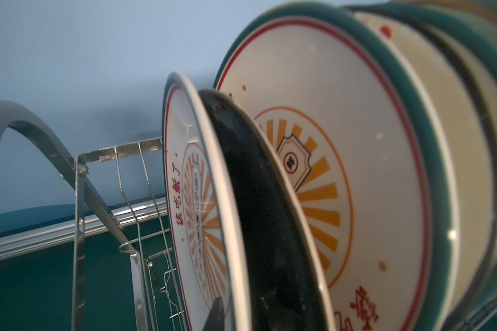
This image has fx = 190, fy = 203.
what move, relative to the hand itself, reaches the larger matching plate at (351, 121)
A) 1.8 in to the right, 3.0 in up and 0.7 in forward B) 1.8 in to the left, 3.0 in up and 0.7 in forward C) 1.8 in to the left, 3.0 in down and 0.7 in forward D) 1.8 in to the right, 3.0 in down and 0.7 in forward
A
